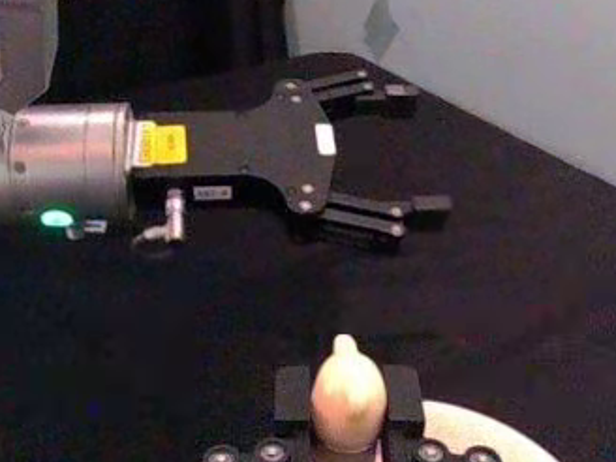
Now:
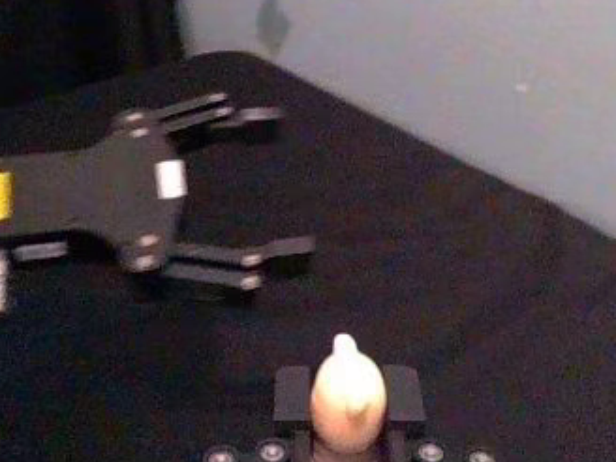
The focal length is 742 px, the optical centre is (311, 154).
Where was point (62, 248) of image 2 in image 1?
[228, 193]
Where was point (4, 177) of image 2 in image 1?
[181, 128]
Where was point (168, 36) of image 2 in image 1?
[275, 36]
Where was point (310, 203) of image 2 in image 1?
[419, 190]
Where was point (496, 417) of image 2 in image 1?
[601, 385]
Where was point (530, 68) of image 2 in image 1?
out of view
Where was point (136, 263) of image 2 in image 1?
[298, 206]
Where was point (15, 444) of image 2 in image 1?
[161, 372]
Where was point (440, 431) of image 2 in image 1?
[548, 392]
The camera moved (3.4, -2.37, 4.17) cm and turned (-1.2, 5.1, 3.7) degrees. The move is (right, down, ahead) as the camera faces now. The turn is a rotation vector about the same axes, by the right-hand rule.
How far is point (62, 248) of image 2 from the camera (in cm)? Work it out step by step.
In image 1: (228, 193)
Lens distortion: small
Corrected for the turn = (228, 193) rotated by (1.2, -5.1, -3.7) degrees = (163, 185)
Disparity in x = 163 - 62 = 101 px
Pixels from centre = 163 - 311 = -148 px
Depth = (focal length × move right - pixels from centre × move ahead) / disparity = (742 × 3.4 - (-148) × 4.17) / 101 = (2522.8 - (-617.16)) / 101 = 3139.96 / 101 = 31.1 cm
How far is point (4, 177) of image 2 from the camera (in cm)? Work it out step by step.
In image 1: (181, 128)
Lens distortion: small
Corrected for the turn = (181, 128) rotated by (1.2, -5.1, -3.7) degrees = (110, 123)
Disparity in x = 110 - 4 = 106 px
Pixels from centre = 110 - 311 = -201 px
Depth = (focal length × move right - pixels from centre × move ahead) / disparity = (742 × 3.4 - (-201) × 4.17) / 106 = (2522.8 - (-838.17)) / 106 = 3360.97 / 106 = 31.7 cm
